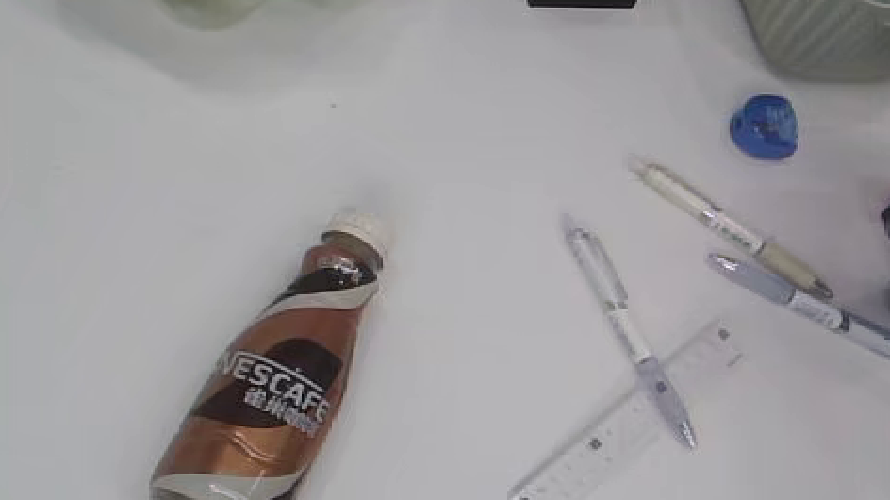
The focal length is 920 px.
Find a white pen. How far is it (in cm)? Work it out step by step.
Position in the image: (670, 185)
Opposite edges: (630, 159), (832, 297)
Size in the image = sqrt((832 - 630)^2 + (297 - 159)^2) = 245 px
True size ≈ 14.9 cm
Distance from the camera = focal length * true size / size in the image = 920 * 14.9 / 245 = 56.0 cm
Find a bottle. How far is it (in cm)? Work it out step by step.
Position in the image: (232, 468)
Opposite edges: (230, 343), (339, 399)
Size in the image = sqrt((339 - 230)^2 + (399 - 343)^2) = 123 px
True size ≈ 5.3 cm
Distance from the camera = focal length * true size / size in the image = 920 * 5.3 / 123 = 39.6 cm
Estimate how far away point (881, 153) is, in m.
0.62
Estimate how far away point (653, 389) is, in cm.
50.9
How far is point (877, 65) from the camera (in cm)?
59.8
